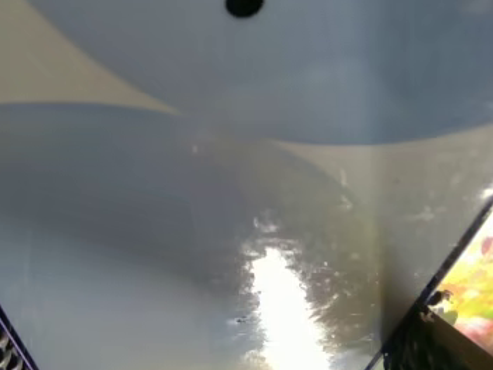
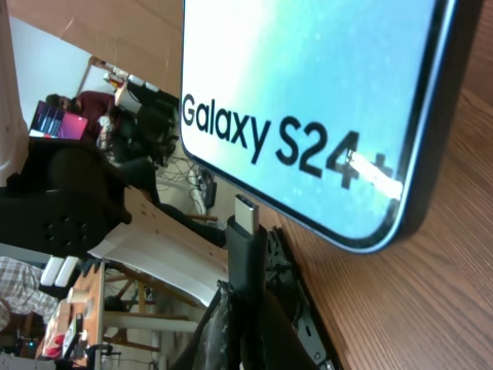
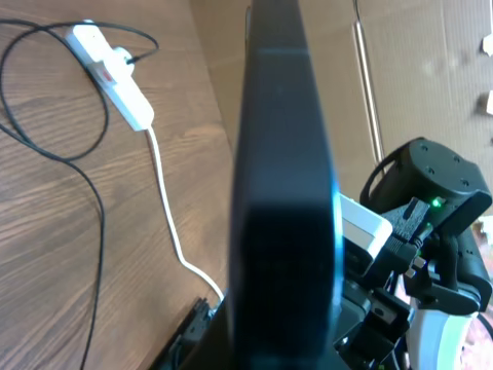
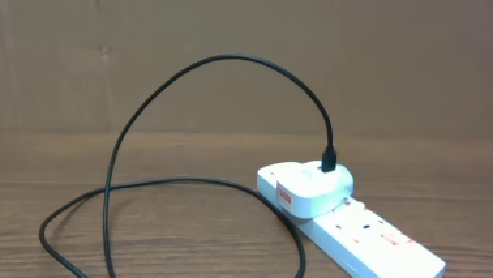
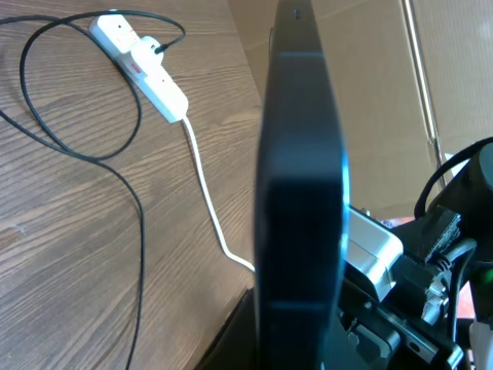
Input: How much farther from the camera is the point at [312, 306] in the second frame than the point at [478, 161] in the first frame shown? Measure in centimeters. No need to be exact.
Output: 45 centimeters
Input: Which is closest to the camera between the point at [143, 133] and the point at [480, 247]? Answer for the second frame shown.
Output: the point at [480, 247]
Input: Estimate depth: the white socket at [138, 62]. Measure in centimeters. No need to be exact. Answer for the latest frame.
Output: 54 centimeters
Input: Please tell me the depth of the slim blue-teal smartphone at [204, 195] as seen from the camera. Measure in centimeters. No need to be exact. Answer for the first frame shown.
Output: 7 centimeters
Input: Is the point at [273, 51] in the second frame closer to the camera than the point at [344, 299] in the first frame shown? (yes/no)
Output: yes
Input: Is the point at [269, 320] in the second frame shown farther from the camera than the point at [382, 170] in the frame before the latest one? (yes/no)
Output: no
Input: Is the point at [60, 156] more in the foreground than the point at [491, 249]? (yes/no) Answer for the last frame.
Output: no
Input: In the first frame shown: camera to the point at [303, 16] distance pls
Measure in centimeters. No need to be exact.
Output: 5 centimeters
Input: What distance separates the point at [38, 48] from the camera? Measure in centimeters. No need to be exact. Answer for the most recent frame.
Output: 46 centimeters
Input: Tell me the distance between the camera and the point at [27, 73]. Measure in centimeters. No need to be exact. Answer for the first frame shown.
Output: 5 centimeters
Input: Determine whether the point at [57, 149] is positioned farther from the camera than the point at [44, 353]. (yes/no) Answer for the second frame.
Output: no
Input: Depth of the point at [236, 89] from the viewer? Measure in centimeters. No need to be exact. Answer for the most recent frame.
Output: 90 centimeters
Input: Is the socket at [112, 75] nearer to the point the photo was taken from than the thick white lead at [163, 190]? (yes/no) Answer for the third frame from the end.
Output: yes
